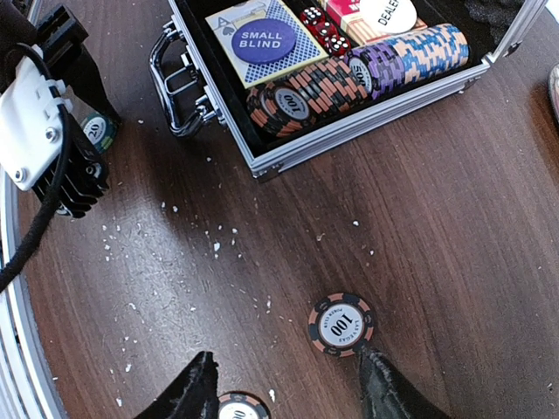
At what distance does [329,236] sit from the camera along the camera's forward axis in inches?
7.33

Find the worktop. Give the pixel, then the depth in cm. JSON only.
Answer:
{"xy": [454, 218], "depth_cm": 18.4}

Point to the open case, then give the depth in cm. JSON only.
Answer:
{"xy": [376, 119], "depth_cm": 17.8}

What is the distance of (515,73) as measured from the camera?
0.21 metres

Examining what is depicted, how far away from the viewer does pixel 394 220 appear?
0.19 meters

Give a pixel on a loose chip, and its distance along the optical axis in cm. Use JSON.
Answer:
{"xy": [341, 325], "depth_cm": 16.7}

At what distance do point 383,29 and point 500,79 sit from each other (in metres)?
0.13

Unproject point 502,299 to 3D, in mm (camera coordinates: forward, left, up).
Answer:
(168, -160, -68)

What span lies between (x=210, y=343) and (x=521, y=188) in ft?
0.85

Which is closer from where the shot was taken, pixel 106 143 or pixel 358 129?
pixel 358 129

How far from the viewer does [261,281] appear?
0.18 m

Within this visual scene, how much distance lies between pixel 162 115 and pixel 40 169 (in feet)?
0.42

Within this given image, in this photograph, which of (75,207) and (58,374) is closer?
(75,207)

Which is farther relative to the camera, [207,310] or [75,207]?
[207,310]

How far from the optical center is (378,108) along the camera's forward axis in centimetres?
17.0

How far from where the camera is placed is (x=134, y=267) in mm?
187

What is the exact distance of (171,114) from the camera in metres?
0.20

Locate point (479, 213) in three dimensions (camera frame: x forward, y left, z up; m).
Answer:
(0.184, -0.144, -0.004)

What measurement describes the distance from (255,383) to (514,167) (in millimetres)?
255

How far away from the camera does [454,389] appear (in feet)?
0.51
